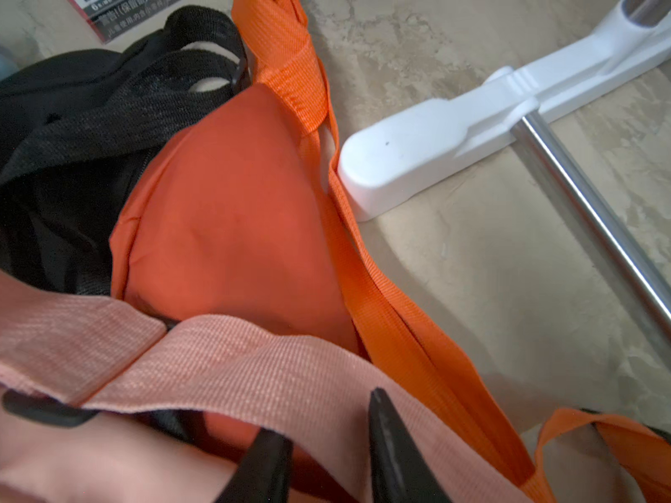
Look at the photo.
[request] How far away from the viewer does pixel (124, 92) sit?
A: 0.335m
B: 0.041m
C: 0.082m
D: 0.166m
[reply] D
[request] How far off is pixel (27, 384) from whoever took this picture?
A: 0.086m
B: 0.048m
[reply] A
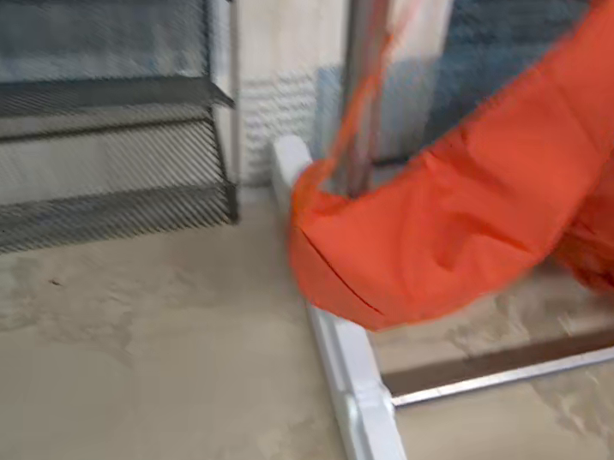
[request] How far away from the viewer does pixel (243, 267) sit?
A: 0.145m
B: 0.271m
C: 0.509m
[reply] C
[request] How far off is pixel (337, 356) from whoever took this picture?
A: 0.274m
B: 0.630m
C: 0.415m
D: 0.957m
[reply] C
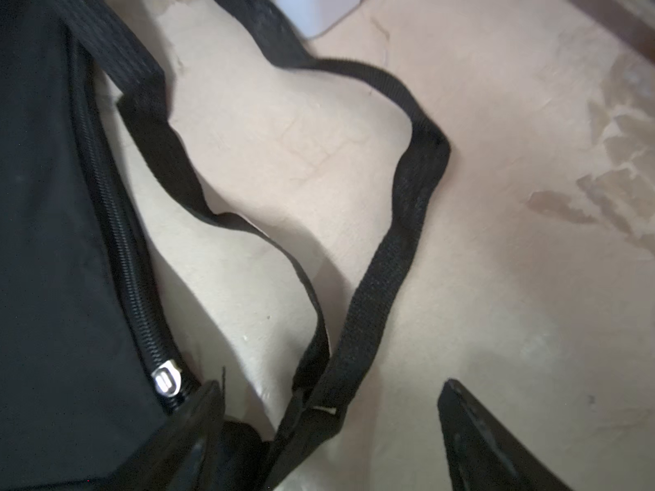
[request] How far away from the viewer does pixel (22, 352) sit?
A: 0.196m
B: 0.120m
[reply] B
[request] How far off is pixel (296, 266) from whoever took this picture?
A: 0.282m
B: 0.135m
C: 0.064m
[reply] B
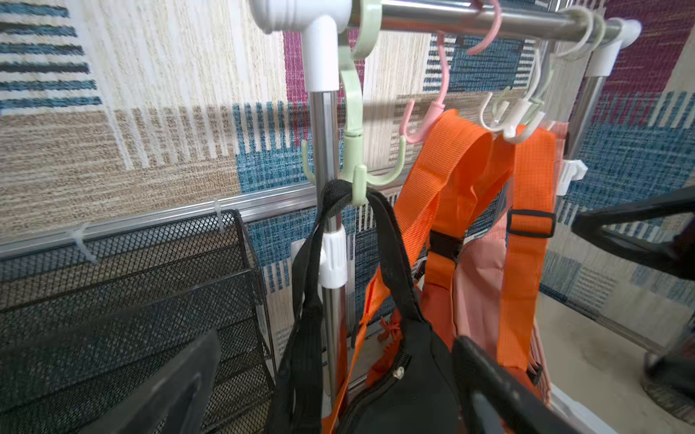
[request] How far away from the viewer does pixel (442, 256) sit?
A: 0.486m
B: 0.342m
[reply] B
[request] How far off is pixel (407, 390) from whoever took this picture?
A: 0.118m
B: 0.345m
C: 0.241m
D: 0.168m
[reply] C
